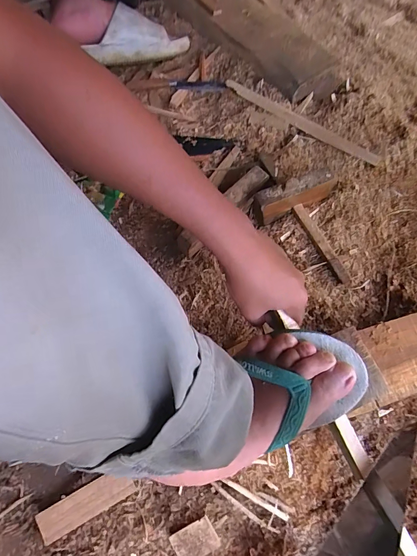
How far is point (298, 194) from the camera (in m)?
0.56
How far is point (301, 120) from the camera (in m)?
0.67
